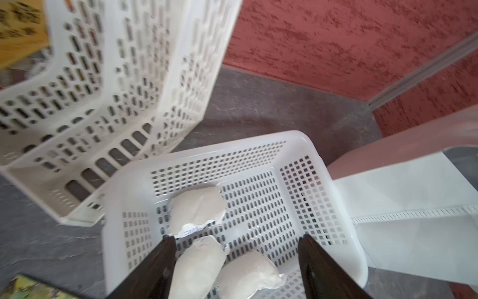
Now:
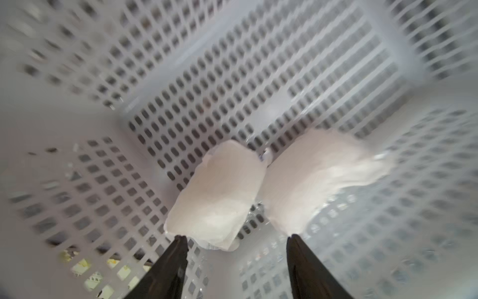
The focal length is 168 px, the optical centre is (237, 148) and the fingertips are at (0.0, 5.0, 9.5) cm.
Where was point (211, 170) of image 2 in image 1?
[199, 251]
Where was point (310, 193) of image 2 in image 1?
[248, 284]
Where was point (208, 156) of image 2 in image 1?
[200, 242]
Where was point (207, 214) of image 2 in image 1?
[189, 281]
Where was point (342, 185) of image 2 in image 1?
[263, 285]
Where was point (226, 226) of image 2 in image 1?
[197, 294]
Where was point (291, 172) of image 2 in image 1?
[243, 267]
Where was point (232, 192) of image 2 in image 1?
[207, 268]
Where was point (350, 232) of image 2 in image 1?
out of view
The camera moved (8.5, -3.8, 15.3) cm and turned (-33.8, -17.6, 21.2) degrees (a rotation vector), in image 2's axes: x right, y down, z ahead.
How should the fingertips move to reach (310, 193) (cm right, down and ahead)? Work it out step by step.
Same point in image 1: (248, 284)
Lens distortion: small, but non-square pixels can throw off triangulation
Estimated depth ≈ 13.3 cm
Right of the camera ≈ 5.8 cm
Down from the camera ≈ 3.4 cm
Offset = (right, down, depth) − fingertips = (5.8, 3.4, 13.3) − (0.0, 5.0, 9.5) = (5.8, -1.6, 3.8) cm
Between the fingers? no
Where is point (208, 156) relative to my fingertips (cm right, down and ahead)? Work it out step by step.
Same point in image 1: (200, 242)
Lens distortion: small
Without the rotation = (200, 242) rotated by (33.8, 17.6, -21.2) degrees = (269, 133)
Parallax in x = 269 − 208 = 61 px
Pixels from centre = 269 − 237 = 32 px
Depth = (focal length × move right − pixels from centre × move ahead) / parallax = (168 × 8.5 − 32 × 15.3) / 61 = (1428 − 489.6) / 61 = 938.4 / 61 = 15.4 cm
Right of the camera = (x − centre x) × depth / focal length = (208 − 237) × 15.4 / 168 = -2.7 cm
Down from the camera = (y − centre y) × depth / focal length = (156 − 148) × 15.4 / 168 = 0.7 cm
Offset = (right, down, depth) − fingertips = (-2.7, 0.7, 15.4) − (0.0, 5.0, 9.5) = (-2.7, -4.3, 5.9) cm
Between the fingers? no
